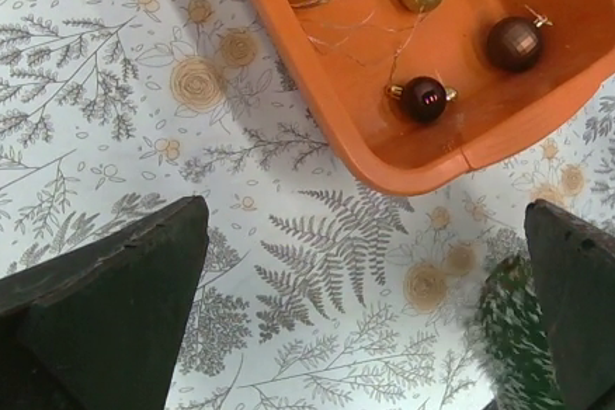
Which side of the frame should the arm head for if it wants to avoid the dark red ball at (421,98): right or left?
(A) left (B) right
A
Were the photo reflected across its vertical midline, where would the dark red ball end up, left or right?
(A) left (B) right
A
